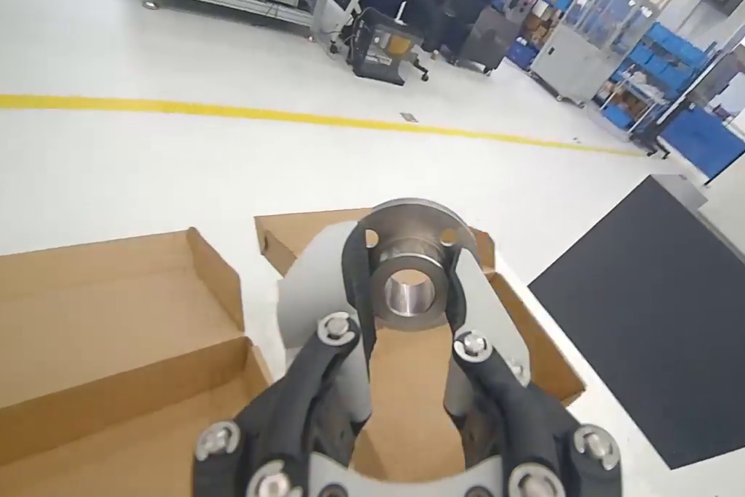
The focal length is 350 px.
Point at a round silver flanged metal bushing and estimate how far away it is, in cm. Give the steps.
Position in the image: (420, 235)
Opposite edges: (414, 199), (431, 327)
Apparent span = √((431 − 414)² + (327 − 199)²) = 129 px
Physical span ≈ 5.0 cm
Depth = focal length × physical span ÷ apparent span = 350 × 5.0 ÷ 129 = 13.6 cm
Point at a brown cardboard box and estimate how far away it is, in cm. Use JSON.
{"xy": [409, 439], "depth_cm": 39.8}
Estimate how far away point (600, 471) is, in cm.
6.8
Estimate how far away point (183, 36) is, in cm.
217.0
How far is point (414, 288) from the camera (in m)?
0.141
